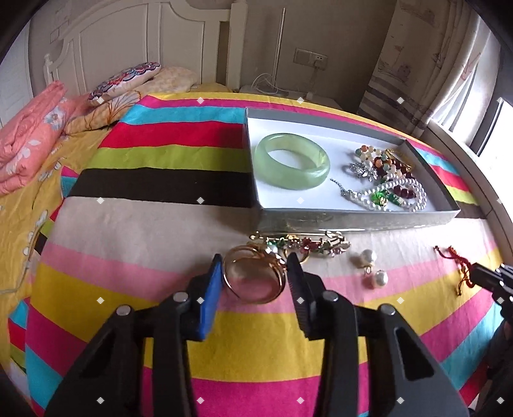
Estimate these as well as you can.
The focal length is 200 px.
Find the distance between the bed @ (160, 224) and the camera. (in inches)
Depth: 5.7 inches.

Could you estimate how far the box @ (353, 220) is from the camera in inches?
5.7 inches.

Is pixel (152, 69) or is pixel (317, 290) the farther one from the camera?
Pixel (152, 69) is more distant.

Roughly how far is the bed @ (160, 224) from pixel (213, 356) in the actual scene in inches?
It comes to 4.1 inches.

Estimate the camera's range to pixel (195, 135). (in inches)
9.2 inches, roughly.

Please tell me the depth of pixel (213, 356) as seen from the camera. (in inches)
It's about 3.6 inches away.

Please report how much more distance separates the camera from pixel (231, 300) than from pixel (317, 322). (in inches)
My estimate is 1.9 inches.

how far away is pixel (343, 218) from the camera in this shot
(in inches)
It's roughly 5.5 inches from the lens.

